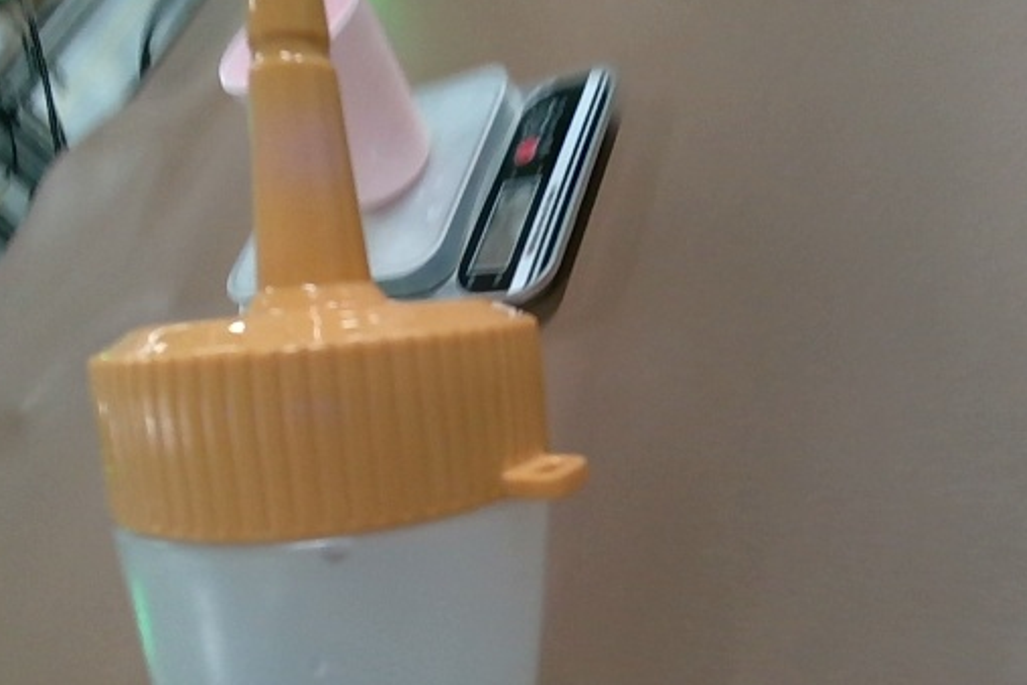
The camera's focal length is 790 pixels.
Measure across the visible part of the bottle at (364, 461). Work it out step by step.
Real size ≈ 5.2 cm
Edge pixels: (112, 507), (545, 429)
Size in the image = √((545 − 112)² + (507 − 429)²) = 440 px
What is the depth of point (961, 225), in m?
0.272
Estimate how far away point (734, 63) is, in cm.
37.6
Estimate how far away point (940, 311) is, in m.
0.260
